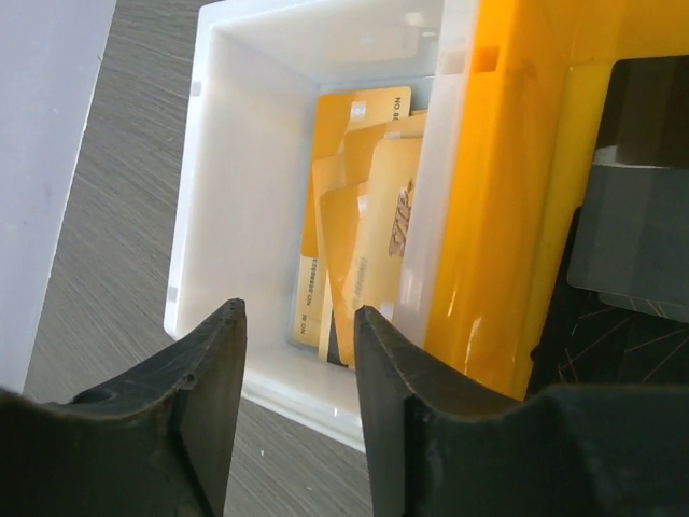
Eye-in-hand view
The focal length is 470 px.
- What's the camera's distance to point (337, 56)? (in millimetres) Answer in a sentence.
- Point (337, 56) appears at a camera distance of 202 millimetres.
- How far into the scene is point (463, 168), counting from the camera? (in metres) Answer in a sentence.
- From the viewpoint of this photo, point (463, 168) is 0.130 metres away.
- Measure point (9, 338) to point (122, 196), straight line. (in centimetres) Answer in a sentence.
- The segment joining point (9, 338) and point (122, 196) has a length of 25.4 centimetres.
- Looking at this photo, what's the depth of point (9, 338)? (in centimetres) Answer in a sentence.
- The z-distance from the camera to point (9, 338) is 46.6 centimetres.
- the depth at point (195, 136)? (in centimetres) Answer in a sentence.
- The depth of point (195, 136) is 19.3 centimetres.
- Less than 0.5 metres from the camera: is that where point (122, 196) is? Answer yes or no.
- yes
